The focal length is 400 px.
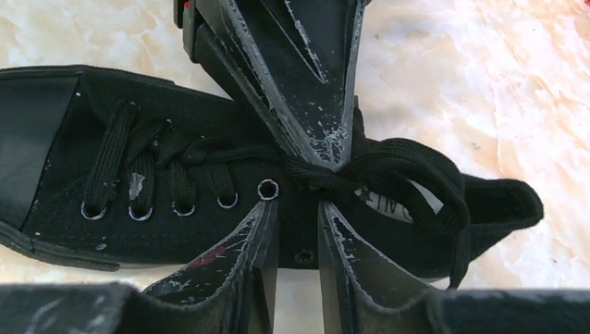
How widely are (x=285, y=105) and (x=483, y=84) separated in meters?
0.212

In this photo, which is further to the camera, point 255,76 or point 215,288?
point 255,76

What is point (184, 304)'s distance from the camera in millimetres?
66

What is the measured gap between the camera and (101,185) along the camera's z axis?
14.9 cm

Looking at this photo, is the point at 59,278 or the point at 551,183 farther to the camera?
the point at 551,183

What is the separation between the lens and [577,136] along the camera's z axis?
29.7 cm

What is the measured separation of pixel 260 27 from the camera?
0.143 meters

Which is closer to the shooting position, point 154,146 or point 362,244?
point 362,244

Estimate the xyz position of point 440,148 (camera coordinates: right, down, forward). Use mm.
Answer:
(95, -12, 257)

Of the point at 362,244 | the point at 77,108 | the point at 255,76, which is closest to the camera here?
the point at 362,244

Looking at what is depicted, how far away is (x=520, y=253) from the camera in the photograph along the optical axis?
0.801ft

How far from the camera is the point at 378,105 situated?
0.840 feet

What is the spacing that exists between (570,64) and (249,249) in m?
0.350

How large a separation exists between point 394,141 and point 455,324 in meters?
0.131

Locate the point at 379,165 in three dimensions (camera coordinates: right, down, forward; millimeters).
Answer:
(32, -1, 152)

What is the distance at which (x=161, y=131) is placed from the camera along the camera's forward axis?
167 millimetres

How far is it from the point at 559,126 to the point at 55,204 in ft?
1.072

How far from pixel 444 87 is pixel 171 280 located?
0.248 metres

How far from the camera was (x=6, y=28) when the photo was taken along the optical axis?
0.209 metres

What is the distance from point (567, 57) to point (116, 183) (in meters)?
0.362

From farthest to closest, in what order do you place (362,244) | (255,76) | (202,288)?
(255,76)
(362,244)
(202,288)

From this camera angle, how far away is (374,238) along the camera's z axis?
0.165 meters

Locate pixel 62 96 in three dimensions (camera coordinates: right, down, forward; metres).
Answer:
(-0.092, -0.028, 0.160)
